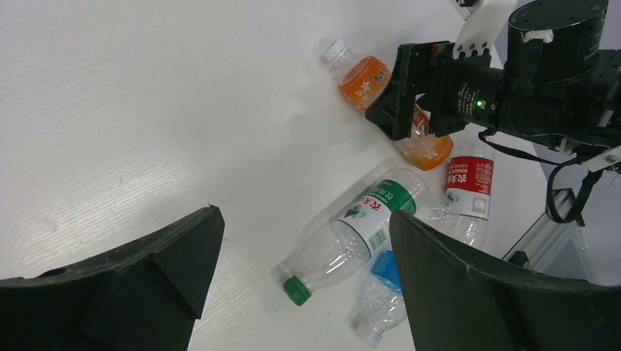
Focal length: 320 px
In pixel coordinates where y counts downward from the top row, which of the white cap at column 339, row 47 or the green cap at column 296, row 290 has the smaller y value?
the white cap

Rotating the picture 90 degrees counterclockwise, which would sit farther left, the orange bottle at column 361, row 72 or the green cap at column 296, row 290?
the orange bottle

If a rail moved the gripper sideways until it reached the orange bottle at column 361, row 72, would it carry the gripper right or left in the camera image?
right

